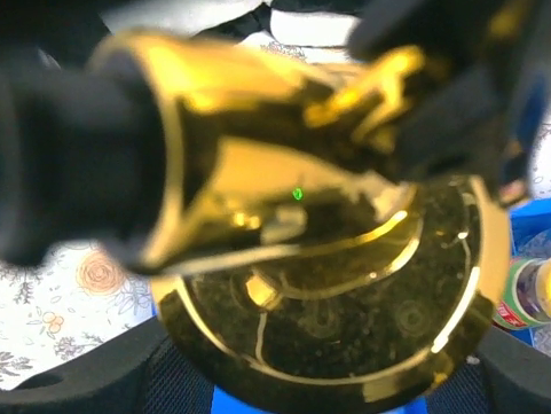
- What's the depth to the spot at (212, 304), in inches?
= 3.5
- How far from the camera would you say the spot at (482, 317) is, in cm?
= 8.4
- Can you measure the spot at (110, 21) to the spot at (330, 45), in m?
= 0.188
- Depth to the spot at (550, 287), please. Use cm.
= 20.9
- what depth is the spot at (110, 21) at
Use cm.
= 34.9
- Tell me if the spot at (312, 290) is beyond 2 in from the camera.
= Yes.
